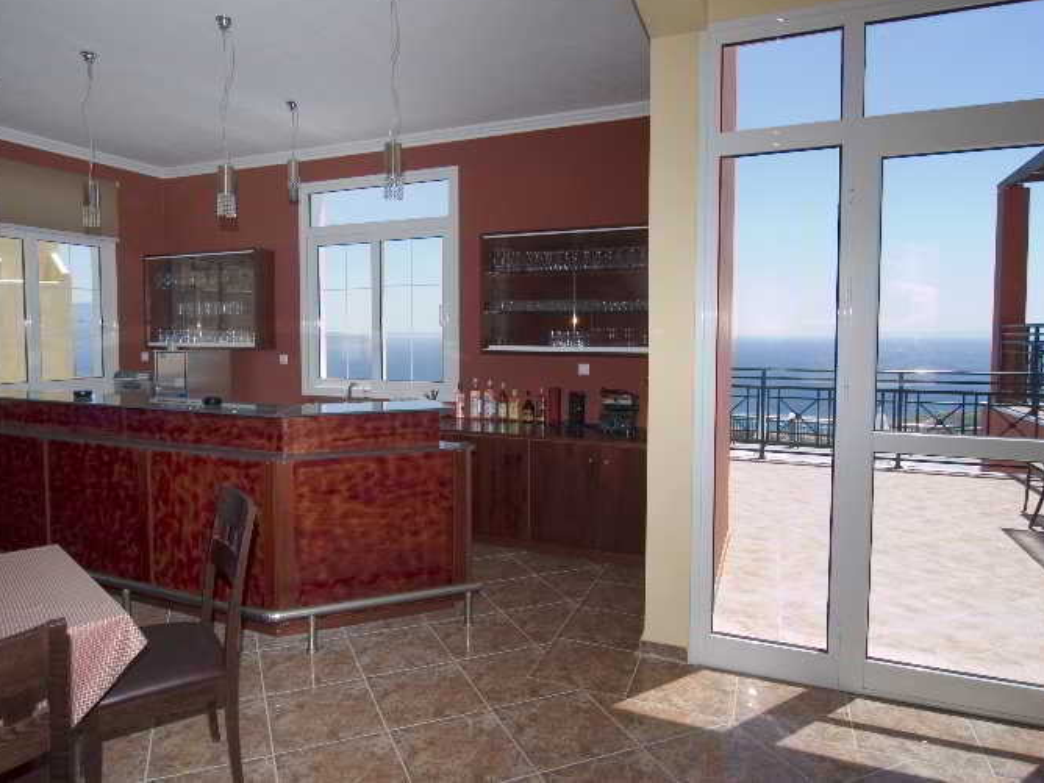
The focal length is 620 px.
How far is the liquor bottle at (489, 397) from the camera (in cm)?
487.7
